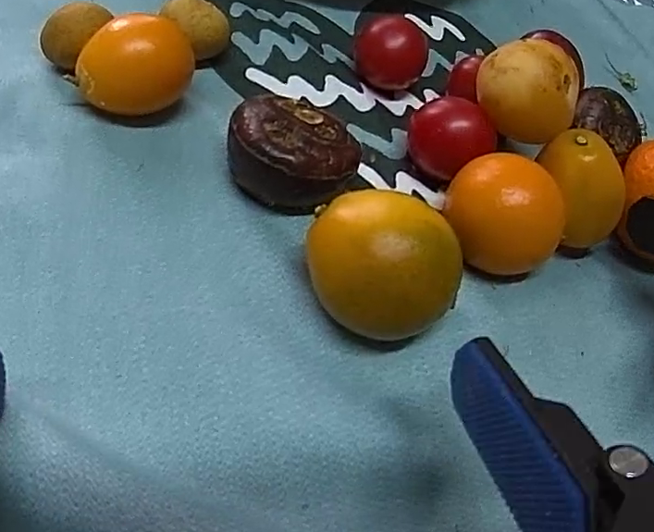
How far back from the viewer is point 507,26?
0.905 feet

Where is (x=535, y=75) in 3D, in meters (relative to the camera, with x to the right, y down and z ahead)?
(0.069, -0.058, 0.169)

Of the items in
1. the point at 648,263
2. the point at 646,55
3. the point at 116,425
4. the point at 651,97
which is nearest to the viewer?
the point at 116,425

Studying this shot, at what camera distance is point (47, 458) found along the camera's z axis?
0.11 metres

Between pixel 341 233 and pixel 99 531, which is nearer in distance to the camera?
pixel 99 531

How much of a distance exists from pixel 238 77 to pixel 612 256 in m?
0.16

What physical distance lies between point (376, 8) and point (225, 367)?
0.631 feet

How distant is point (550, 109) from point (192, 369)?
135 millimetres

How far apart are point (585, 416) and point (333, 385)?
3.12 inches

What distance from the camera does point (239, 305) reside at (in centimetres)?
15.1

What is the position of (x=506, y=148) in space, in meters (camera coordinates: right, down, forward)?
(0.065, -0.039, 0.192)

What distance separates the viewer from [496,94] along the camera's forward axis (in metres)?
0.18

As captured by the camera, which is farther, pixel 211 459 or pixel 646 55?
pixel 646 55

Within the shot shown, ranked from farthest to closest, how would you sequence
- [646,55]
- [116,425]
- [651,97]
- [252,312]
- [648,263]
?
1. [646,55]
2. [651,97]
3. [648,263]
4. [252,312]
5. [116,425]

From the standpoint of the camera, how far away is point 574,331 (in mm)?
173

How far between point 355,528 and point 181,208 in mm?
102

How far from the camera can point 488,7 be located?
28.4 cm

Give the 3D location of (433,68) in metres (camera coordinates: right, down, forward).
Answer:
(0.049, -0.085, 0.238)

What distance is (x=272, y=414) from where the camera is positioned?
0.14 meters

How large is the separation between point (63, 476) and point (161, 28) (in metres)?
0.14

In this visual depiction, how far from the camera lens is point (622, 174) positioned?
0.18 meters

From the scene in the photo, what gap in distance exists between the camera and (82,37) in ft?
0.56
